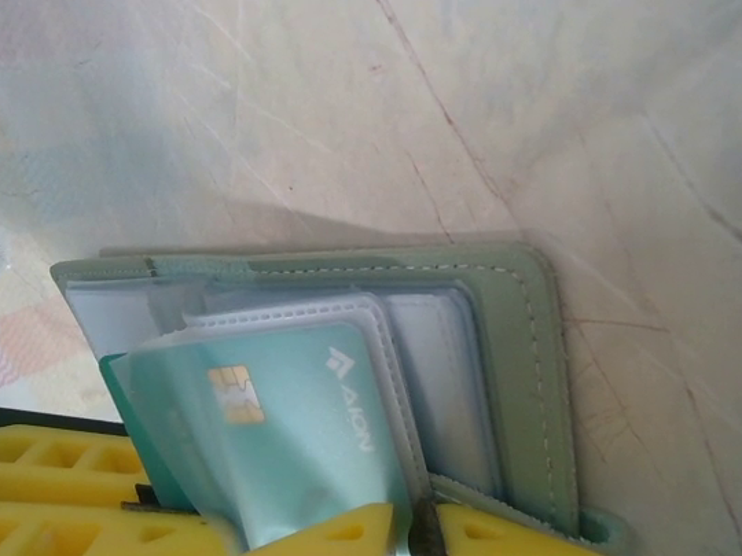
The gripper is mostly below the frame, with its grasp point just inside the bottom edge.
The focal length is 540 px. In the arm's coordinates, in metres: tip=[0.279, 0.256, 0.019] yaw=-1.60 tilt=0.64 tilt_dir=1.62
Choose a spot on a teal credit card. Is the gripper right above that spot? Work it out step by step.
Teal credit card: pixel (297, 409)
Going straight down, the gripper lands at: (415, 530)
Error right in the image ≈ -0.021 m
Error up in the image ≈ 0.019 m
Image right, in the arm's axes = (cos(yaw), sin(yaw)) = (cos(-1.60), sin(-1.60)) = (-0.029, -1.000)
Image up, in the arm's axes = (-sin(yaw), cos(yaw)) = (1.000, -0.029)
Move = error right · image right + error up · image up = -0.021 · (-0.029, -1.000) + 0.019 · (1.000, -0.029) = (0.020, 0.020) m
Goal = tip + move = (0.279, 0.256) + (0.020, 0.020) = (0.299, 0.276) m
Length of the move = √(0.020² + 0.020²) = 0.028 m
Lined up (within 0.02 m)? 0.028 ≥ 0.02, so no
